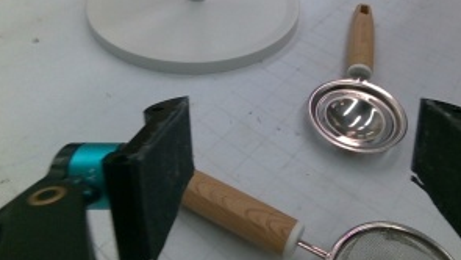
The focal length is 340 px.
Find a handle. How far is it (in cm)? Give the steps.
Pixel: (225, 205)
Edges: (233, 233), (251, 198)
Size in the image = sqrt((251 - 233)^2 + (233 - 198)^2) = 39 px
Physical size ≈ 2.0 cm
Distance = focal length * physical size / size in the image = 340 * 2.0 / 39 = 17.4 cm
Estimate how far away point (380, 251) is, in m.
0.19
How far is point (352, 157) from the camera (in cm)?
23.8
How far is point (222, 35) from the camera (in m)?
0.30
